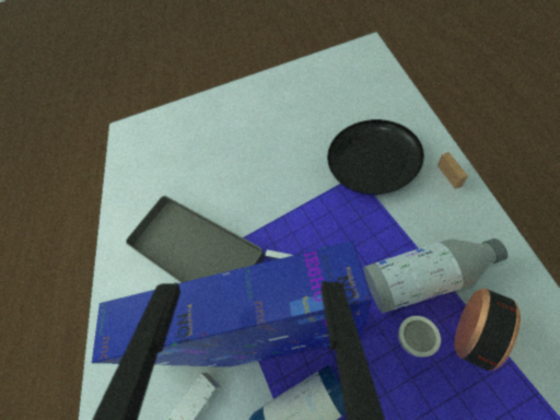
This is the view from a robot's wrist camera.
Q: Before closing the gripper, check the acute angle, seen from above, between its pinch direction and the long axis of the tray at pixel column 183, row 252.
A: ~33°
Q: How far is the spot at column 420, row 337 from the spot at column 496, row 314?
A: ~4.0 inches
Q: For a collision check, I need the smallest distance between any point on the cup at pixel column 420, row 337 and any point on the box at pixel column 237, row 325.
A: ~1.8 inches
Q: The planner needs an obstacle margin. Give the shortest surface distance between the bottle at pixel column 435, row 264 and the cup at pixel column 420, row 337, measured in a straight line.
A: ~0.6 inches
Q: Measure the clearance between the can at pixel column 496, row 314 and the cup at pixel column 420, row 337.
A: ~0.7 inches
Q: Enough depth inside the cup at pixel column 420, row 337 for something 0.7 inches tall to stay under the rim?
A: yes
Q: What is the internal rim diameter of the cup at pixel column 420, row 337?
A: ~1.4 inches
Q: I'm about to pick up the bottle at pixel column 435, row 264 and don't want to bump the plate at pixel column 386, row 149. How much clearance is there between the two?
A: ~4.1 inches
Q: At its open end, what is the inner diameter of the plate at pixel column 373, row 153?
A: ~6.1 inches
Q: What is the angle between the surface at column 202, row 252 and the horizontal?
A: ~0°
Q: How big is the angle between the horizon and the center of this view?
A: ~59°
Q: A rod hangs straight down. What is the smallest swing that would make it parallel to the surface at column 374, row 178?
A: ~90°
